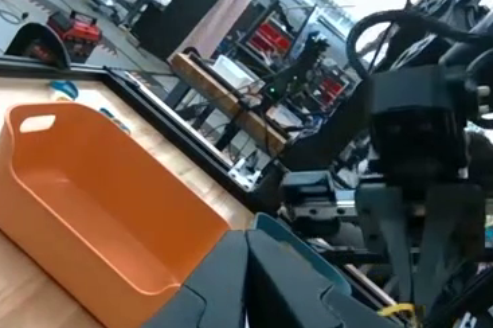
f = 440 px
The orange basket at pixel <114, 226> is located 0.34 m from the end effector's fingertips.
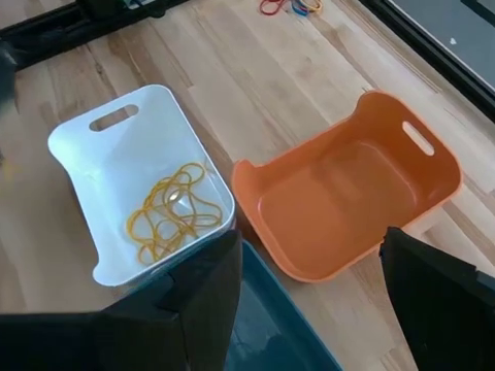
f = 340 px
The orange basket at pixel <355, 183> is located 0.31 m from the end effector's fingertips.
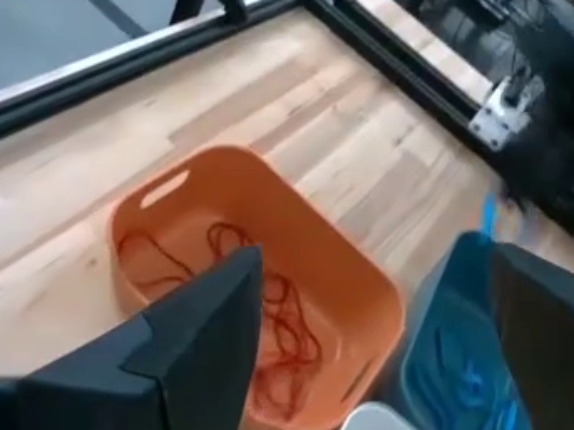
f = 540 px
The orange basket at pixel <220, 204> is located 0.38 m from the end effector's fingertips.
